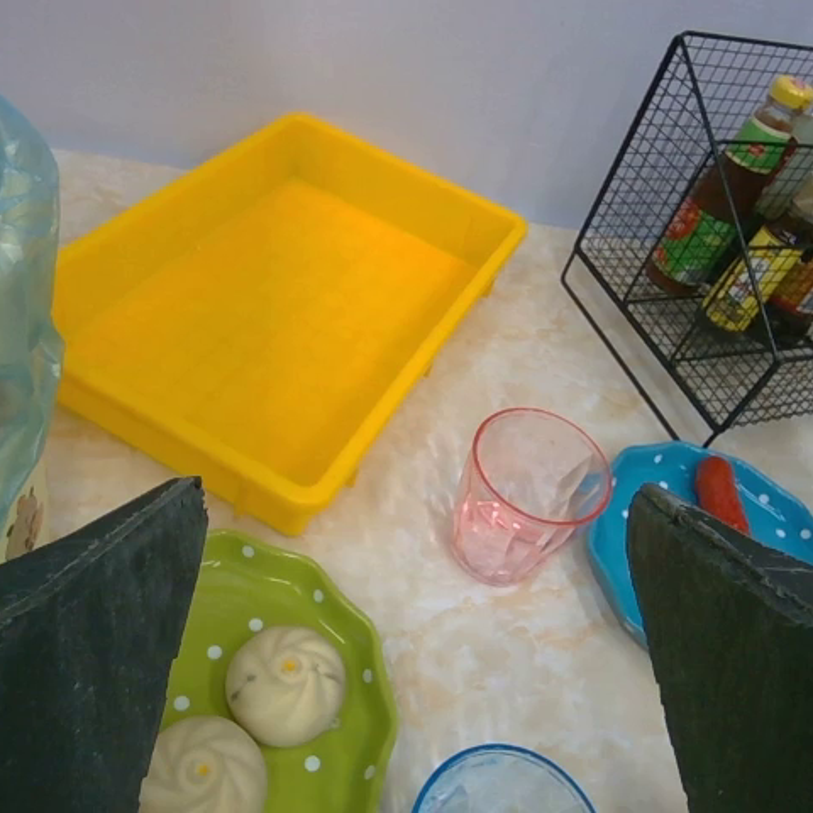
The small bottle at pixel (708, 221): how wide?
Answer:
4.7 centimeters.
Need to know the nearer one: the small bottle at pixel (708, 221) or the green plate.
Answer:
The green plate.
